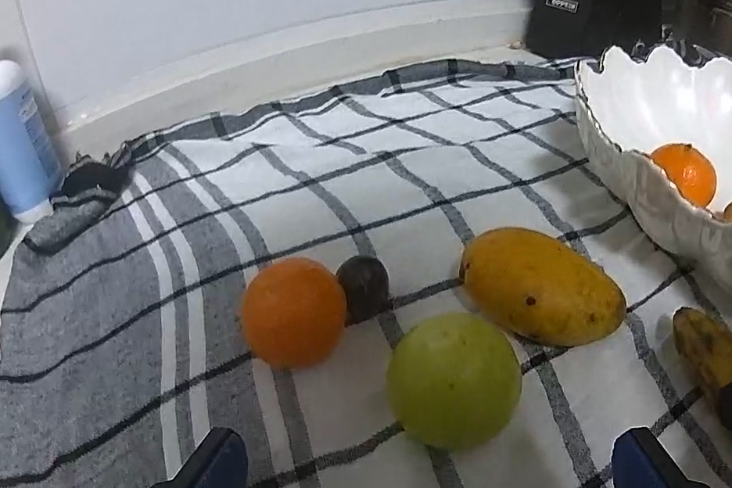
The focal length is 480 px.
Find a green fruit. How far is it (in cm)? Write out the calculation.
Pixel: (454, 376)
Opposite edges: (427, 319), (479, 444)
Span in pixels = sqrt((479 - 427)^2 + (444 - 319)^2) = 135 px
True span ≈ 4.7 cm
Distance from the camera = focal length * true span / span in pixels = 480 * 4.7 / 135 = 16.7 cm
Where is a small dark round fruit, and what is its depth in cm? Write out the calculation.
Pixel: (363, 278)
Opposite edges: (357, 257), (373, 316)
Span in pixels = sqrt((373 - 357)^2 + (316 - 257)^2) = 61 px
True span ≈ 2.8 cm
Distance from the camera = focal length * true span / span in pixels = 480 * 2.8 / 61 = 22.0 cm
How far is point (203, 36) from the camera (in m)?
0.352
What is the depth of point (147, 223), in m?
0.282
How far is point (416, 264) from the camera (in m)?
0.247
